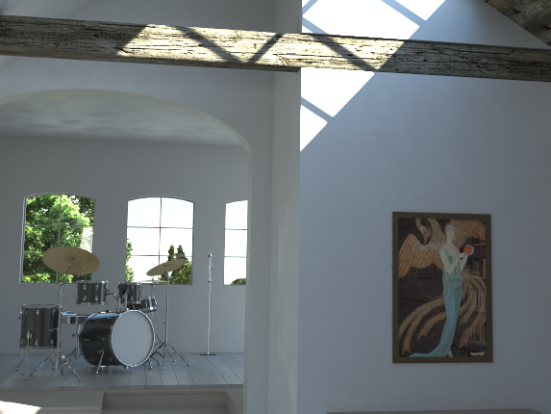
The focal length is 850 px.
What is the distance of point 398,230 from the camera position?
601 centimetres

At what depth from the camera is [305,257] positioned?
5.89m

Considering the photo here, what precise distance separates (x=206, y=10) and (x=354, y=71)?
1.78 metres

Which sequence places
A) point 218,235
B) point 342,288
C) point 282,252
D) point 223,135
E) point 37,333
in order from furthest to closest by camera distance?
1. point 218,235
2. point 223,135
3. point 37,333
4. point 282,252
5. point 342,288

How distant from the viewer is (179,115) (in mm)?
9973

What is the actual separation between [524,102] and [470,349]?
185 cm

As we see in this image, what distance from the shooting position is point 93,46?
5775mm

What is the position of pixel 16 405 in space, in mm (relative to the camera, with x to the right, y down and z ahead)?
(-2227, 1706, 7534)

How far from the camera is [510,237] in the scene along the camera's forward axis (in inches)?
242

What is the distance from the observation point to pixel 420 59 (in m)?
6.15

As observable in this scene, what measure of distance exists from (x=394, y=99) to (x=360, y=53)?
16.4 inches

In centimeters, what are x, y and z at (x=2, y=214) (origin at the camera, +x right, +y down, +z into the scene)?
(-373, 9, 1181)

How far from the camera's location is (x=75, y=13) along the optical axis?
22.9ft

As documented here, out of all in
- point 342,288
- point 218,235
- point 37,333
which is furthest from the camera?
point 218,235

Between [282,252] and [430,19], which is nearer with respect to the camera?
[430,19]

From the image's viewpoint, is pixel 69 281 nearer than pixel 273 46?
No

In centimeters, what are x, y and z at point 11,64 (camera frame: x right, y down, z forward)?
(-213, -115, 691)

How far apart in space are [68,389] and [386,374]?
3.87 metres

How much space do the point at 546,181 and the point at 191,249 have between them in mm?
6898

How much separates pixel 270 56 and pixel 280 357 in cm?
226

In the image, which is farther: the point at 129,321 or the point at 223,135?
the point at 223,135

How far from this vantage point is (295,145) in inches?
241

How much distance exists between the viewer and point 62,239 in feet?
39.4
